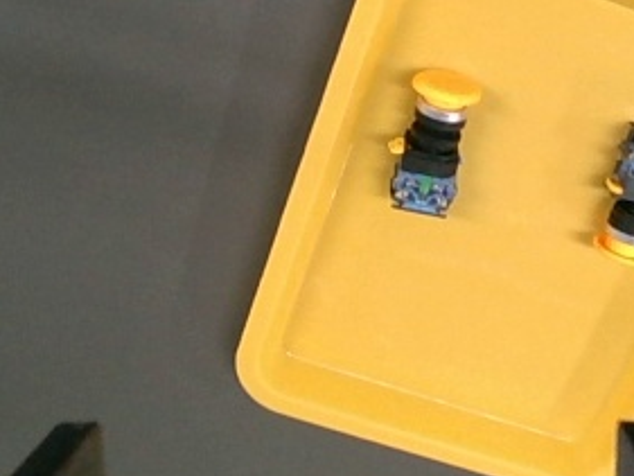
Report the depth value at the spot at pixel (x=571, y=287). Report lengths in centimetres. 54.4 cm.
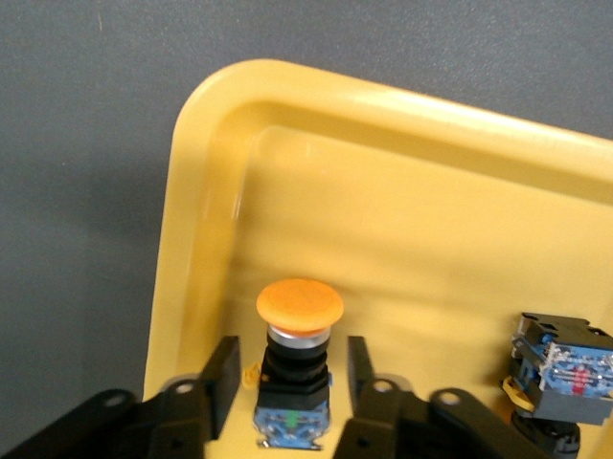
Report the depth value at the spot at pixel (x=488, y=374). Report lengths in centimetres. 19.6 cm.
